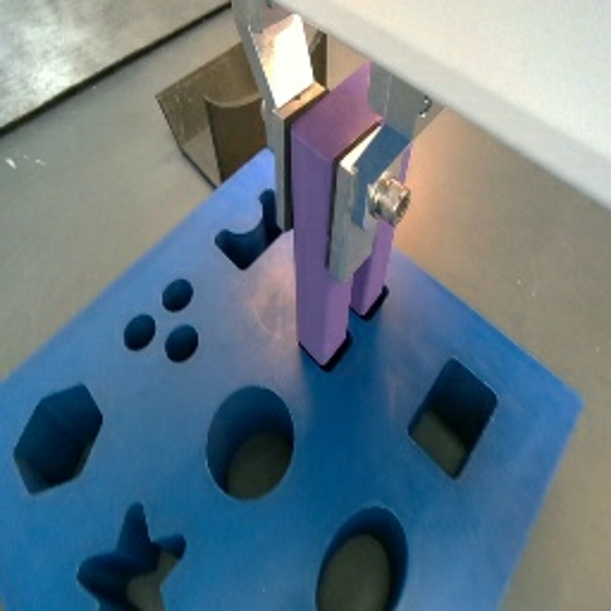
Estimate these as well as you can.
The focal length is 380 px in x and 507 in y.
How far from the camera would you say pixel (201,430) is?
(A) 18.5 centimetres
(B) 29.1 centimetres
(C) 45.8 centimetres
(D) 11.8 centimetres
A
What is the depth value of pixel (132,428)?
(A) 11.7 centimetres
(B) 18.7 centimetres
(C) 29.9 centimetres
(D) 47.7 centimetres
B
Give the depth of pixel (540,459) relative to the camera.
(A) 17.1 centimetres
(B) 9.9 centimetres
A
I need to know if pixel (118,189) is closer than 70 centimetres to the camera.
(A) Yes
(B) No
A
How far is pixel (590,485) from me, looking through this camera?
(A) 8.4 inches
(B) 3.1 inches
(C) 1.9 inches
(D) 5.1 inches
A
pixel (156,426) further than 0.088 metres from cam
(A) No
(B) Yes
B
